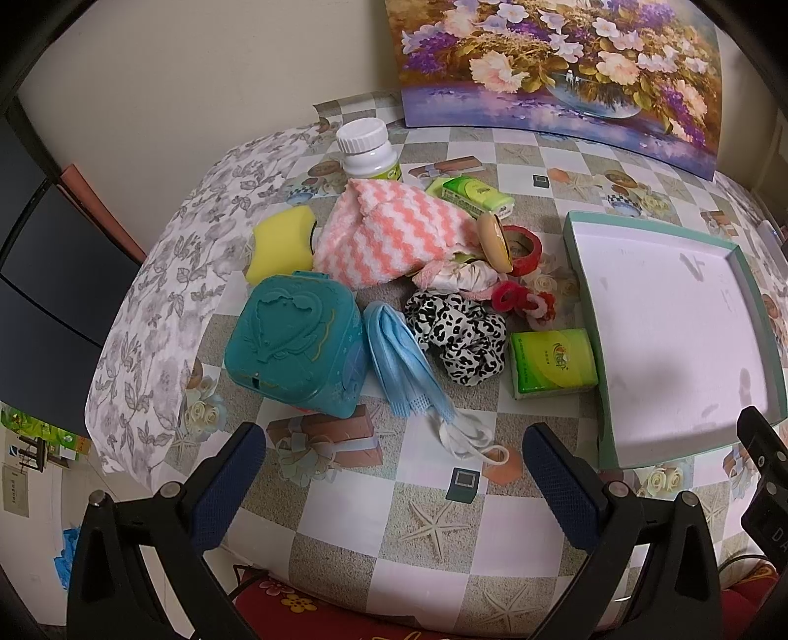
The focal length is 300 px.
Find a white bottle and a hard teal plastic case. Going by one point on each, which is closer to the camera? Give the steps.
White bottle: pixel (370, 156), depth: about 25.7 cm
Hard teal plastic case: pixel (296, 347), depth: about 16.7 cm
Depths: 16.7 < 25.7
Answer: hard teal plastic case
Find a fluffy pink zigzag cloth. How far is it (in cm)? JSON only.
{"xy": [384, 230], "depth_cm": 22.0}
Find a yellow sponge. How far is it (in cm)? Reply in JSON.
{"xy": [283, 236], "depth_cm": 29.5}
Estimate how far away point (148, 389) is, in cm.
29.5
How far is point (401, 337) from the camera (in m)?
0.188
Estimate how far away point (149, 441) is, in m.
0.262
